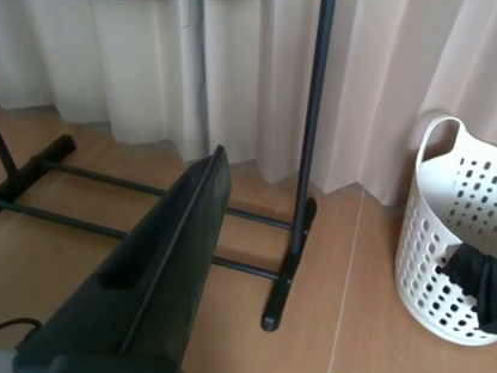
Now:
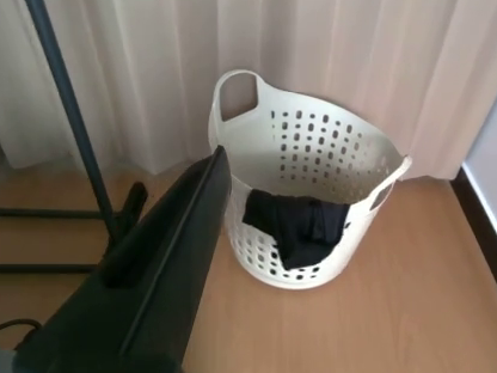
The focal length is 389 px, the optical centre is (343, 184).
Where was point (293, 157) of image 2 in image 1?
[466, 204]
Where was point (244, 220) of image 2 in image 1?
[440, 270]
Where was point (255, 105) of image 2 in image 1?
[449, 150]
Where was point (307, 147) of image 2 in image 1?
[484, 198]
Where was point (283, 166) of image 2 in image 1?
[453, 211]
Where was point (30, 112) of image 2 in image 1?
[240, 119]
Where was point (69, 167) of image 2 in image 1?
[252, 171]
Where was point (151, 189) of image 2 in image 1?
[319, 206]
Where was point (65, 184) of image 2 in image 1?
[248, 186]
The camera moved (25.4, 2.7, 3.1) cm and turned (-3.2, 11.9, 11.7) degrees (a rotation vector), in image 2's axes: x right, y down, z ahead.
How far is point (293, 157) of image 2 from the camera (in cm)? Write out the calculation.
Match in image 1: (466, 204)
Lens distortion: small
With the camera's turn undone = (466, 204) rotated by (3.2, -11.9, -11.7) degrees = (381, 166)
Disparity in x = 381 − 293 = 88 px
Pixels from centre = 381 − 343 = 38 px
Depth = (focal length × move right − pixels from centre × move ahead) / disparity = (389 × 25.4 − 38 × 3.1) / 88 = (9880.6 − 117.8) / 88 = 9762.8 / 88 = 110.9 cm
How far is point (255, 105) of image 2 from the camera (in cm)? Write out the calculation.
Match in image 1: (449, 150)
Lens distortion: small
With the camera's turn undone = (449, 150) rotated by (3.2, -11.9, -11.7) degrees = (356, 117)
Disparity in x = 356 − 255 = 101 px
Pixels from centre = 356 − 343 = 13 px
Depth = (focal length × move right − pixels from centre × move ahead) / disparity = (389 × 25.4 − 13 × 3.1) / 101 = (9880.6 − 40.3) / 101 = 9840.3 / 101 = 97.4 cm
